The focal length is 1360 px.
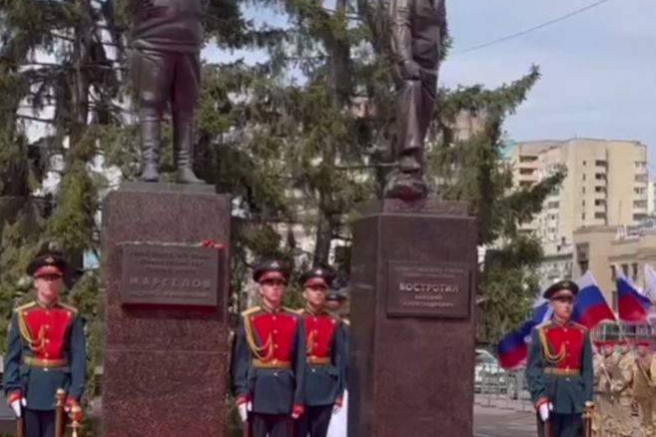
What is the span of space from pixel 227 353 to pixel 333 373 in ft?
5.14

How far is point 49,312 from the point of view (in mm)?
9614

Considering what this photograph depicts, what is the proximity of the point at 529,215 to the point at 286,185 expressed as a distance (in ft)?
13.1

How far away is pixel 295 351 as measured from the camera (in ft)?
32.2

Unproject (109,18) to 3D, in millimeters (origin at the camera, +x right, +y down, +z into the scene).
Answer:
(-3126, -2861, 19451)

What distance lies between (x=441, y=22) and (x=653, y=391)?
8233 mm

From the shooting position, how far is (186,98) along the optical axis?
32.4 feet

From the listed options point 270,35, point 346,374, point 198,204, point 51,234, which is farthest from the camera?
point 270,35

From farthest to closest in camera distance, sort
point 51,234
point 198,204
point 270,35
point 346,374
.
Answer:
point 270,35
point 51,234
point 346,374
point 198,204

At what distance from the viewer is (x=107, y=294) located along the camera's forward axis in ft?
30.1

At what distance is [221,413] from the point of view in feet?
30.4

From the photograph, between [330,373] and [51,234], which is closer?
[330,373]

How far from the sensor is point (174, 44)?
968 cm

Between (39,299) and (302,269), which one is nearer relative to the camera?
(39,299)

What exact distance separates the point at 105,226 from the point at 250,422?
5.74 ft

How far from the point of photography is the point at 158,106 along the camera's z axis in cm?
976

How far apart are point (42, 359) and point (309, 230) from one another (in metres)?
10.8

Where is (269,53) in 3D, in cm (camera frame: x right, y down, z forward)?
(-88, -250, 2065)

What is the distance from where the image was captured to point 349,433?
1172cm

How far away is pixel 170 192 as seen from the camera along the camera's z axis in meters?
9.31

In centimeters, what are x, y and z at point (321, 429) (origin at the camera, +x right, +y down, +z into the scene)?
(-5, 168, 1086)

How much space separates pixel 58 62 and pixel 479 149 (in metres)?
6.28

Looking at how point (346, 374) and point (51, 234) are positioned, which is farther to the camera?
point (51, 234)
